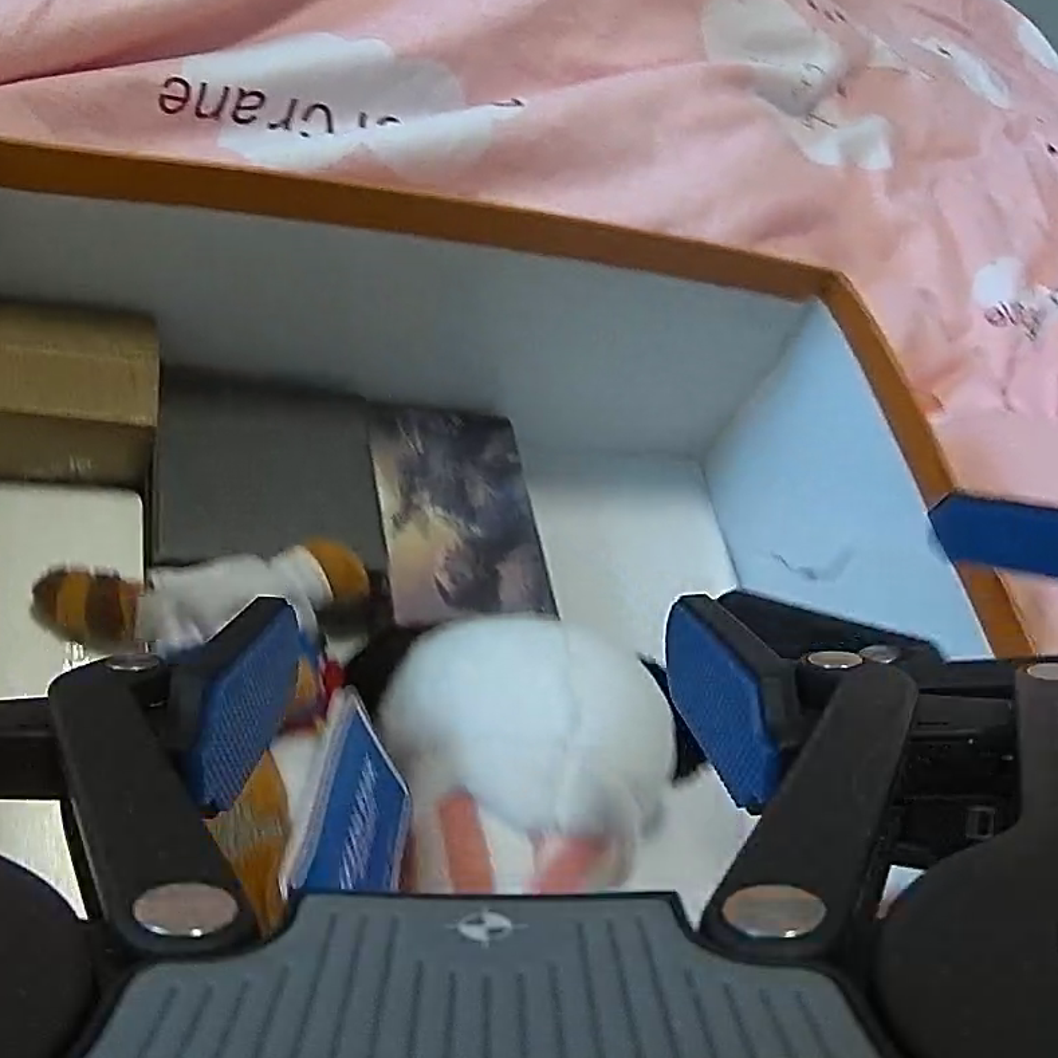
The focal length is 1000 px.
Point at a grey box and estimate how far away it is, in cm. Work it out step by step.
Position in the image: (264, 461)
Edges: (154, 477), (374, 480)
Apparent size = √((374 - 154)² + (480 - 477)²) = 220 px
Physical size ≈ 6.9 cm
Distance = focal length × physical size / apparent size = 1000 × 6.9 / 220 = 31.4 cm
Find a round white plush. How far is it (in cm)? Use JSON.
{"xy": [533, 731], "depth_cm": 23.7}
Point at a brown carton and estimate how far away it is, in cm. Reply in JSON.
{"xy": [56, 389], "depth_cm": 26.3}
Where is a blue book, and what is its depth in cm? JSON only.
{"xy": [358, 803], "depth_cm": 20.6}
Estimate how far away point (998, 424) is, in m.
0.42
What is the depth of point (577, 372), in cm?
36.0
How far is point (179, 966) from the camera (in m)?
0.06
